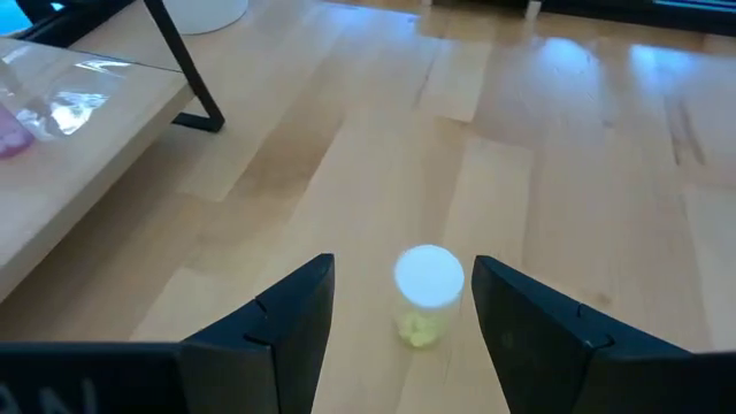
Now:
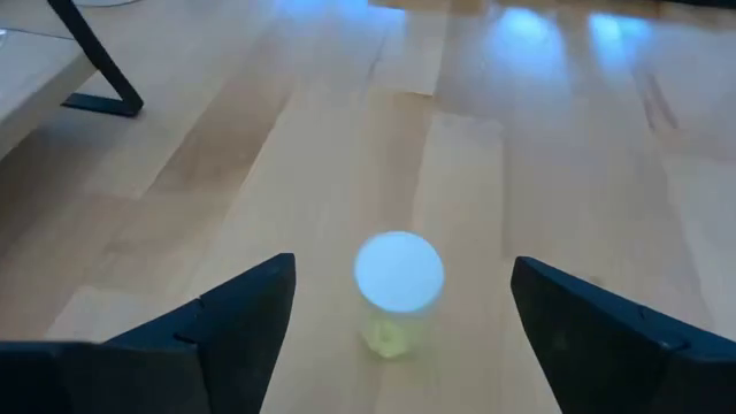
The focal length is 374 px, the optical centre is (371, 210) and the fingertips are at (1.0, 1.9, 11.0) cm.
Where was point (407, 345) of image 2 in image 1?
[433, 336]
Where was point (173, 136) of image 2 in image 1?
[248, 149]
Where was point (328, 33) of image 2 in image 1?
[380, 61]
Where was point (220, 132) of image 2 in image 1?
[286, 147]
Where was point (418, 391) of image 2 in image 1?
[440, 377]
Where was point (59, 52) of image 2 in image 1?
[169, 84]
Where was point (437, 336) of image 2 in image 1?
[459, 332]
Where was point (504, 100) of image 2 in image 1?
[537, 128]
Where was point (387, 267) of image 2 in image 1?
[419, 270]
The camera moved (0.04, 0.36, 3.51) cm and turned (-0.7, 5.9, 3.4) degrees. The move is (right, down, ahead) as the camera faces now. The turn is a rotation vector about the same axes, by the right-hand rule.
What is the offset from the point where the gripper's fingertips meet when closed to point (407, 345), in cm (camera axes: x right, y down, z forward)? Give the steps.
Match in image 1: (433, 336)
Lens distortion: small
Without the rotation = (433, 336) rotated by (0.7, -5.9, -3.4) degrees = (401, 327)
Disparity in y = 327 - 345 = -18 px
Pixels from centre = 327 - 210 = 117 px
Depth = (focal length × move down - pixels from centre × move ahead) / disparity = (374 × 0.36 - 117 × 3.51) / (-18) = (134.64 - 410.67) / (-18) = -276.03 / (-18) = 15.3 cm
Right of the camera = (x - centre x) × depth / focal length = (407 - 371) × 15.3 / 374 = 1.5 cm
Down from the camera = (y - centre y) × depth / focal length = (345 - 210) × 15.3 / 374 = 5.5 cm
Offset = (right, down, depth) - fingertips = (1.5, 5.5, 15.3) - (1.0, 1.9, 11.0) = (0.5, 3.6, 4.3) cm
Between the fingers? no
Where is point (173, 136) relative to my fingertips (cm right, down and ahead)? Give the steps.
Match in image 1: (248, 149)
Lens distortion: small
Without the rotation = (248, 149) rotated by (0.7, -5.9, -3.4) degrees = (200, 151)
Disparity in x = 200 - 173 = 27 px
Pixels from centre = 200 - 371 = -171 px
Depth = (focal length × move right - pixels from centre × move ahead) / disparity = (374 × 0.04 - (-171) × 3.51) / 27 = (14.96 - (-600.21)) / 27 = 615.17 / 27 = 22.8 cm
Right of the camera ≈ -12.2 cm
Down from the camera ≈ -4.6 cm
Offset = (right, down, depth) - fingertips = (-12.2, -4.6, 22.8) - (1.0, 1.9, 11.0) = (-13.2, -6.5, 11.8) cm
Between the fingers? no
